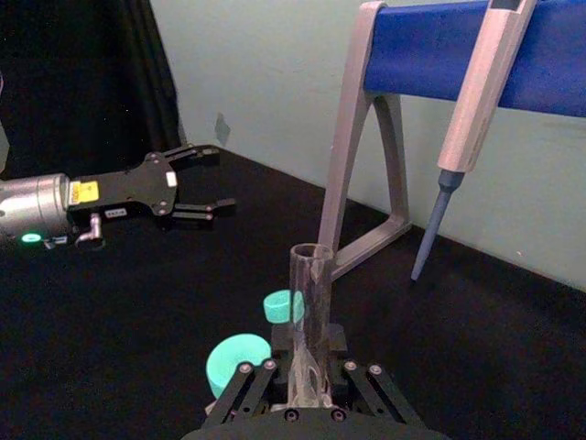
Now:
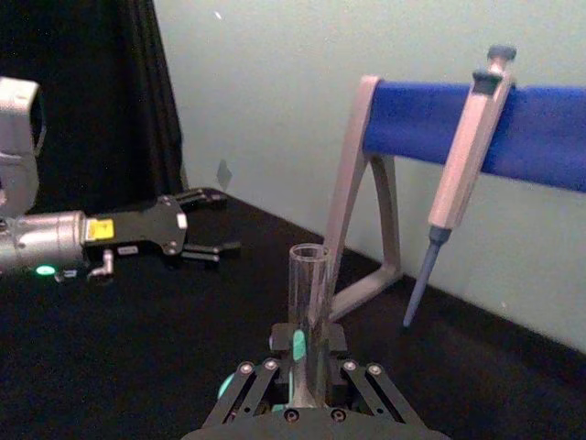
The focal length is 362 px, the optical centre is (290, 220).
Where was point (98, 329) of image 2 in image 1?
[99, 295]
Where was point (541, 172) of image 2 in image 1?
[571, 102]
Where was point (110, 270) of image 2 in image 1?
[98, 235]
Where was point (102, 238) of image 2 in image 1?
[86, 202]
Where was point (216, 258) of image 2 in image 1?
[209, 216]
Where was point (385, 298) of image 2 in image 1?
[392, 250]
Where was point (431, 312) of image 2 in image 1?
[441, 262]
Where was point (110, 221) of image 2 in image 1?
[94, 183]
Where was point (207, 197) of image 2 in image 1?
[198, 152]
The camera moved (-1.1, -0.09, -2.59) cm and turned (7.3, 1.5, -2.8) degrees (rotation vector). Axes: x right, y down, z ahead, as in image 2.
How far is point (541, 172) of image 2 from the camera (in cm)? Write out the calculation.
In image 1: (571, 102)
Lens distortion: small
Corrected for the turn = (571, 102) rotated by (-7.3, -1.5, 2.8) degrees = (552, 166)
Shift in x = 552 − 541 = 11 px
Pixels from centre = 552 − 290 = 262 px
Depth = (focal length × move right − pixels from centre × move ahead) ÷ shift = (362 × (-1.1) − 262 × (-2.59)) ÷ 11 = (-398.2 − (-678.58)) ÷ 11 = 280.38 ÷ 11 = 25.5 cm
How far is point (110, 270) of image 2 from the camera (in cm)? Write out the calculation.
In image 1: (98, 235)
Lens distortion: small
Corrected for the turn = (98, 235) rotated by (-7.3, -1.5, 2.8) degrees = (82, 272)
Shift in x = 82 − 110 = -28 px
Pixels from centre = 82 − 290 = -208 px
Depth = (focal length × move right − pixels from centre × move ahead) ÷ shift = (362 × (-1.1) − (-208) × (-2.59)) ÷ (-28) = (-398.2 − 538.72) ÷ (-28) = -936.92 ÷ (-28) = 33.5 cm
